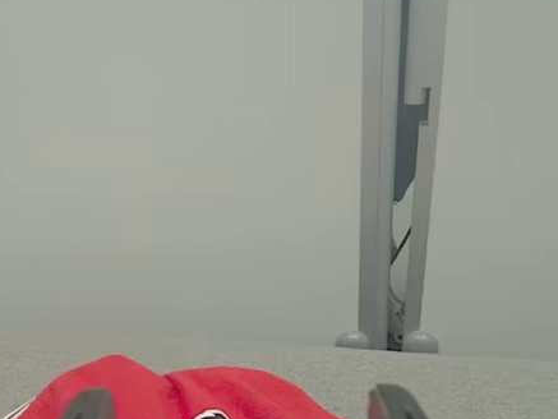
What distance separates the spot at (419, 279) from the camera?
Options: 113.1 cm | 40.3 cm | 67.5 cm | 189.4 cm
67.5 cm
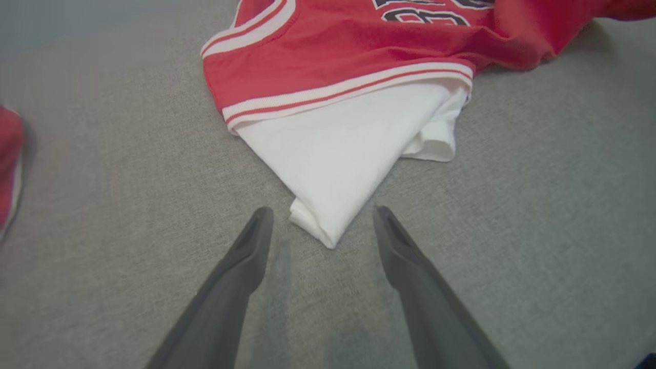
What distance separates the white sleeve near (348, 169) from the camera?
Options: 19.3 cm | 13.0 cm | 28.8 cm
13.0 cm
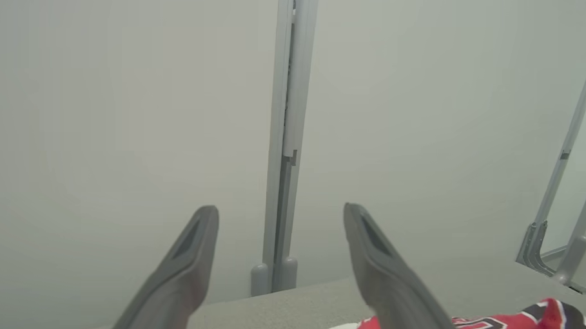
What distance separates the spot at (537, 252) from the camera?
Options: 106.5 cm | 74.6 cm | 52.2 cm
106.5 cm
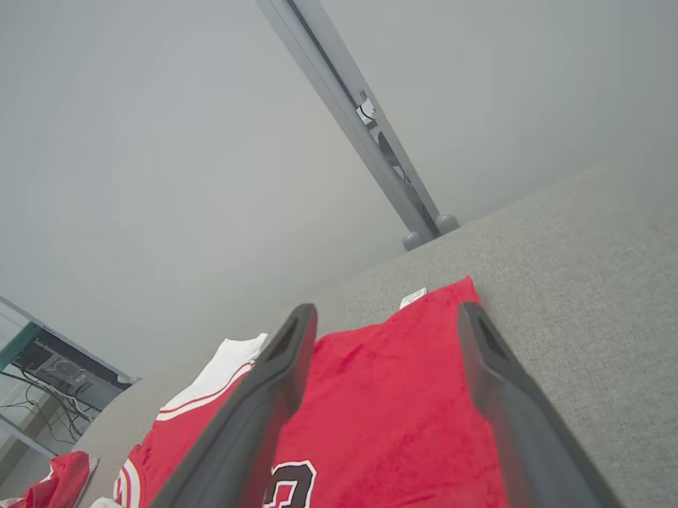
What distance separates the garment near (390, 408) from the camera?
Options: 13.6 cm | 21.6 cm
21.6 cm
